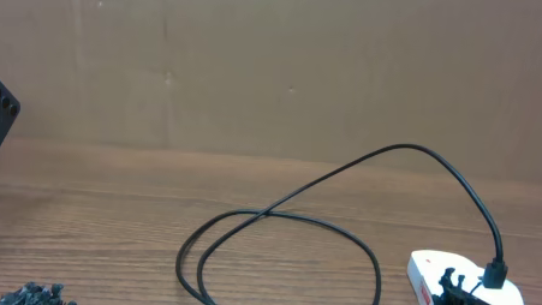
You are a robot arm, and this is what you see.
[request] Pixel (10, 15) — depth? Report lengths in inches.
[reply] 22.5in.
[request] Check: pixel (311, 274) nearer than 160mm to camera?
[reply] No.
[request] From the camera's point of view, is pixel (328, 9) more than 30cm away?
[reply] Yes.
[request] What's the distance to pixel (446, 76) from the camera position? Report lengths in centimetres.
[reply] 58.6cm.
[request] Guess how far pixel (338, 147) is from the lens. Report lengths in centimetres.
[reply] 63.3cm.
